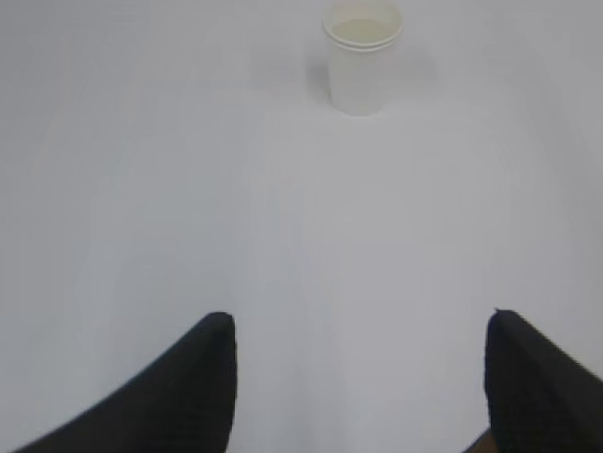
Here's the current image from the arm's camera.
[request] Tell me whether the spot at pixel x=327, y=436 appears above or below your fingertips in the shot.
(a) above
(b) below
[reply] b
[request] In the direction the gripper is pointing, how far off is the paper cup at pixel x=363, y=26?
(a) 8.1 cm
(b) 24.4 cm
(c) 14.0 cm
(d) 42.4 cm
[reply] d
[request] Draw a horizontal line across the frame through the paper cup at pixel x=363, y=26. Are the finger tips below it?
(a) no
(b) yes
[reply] b
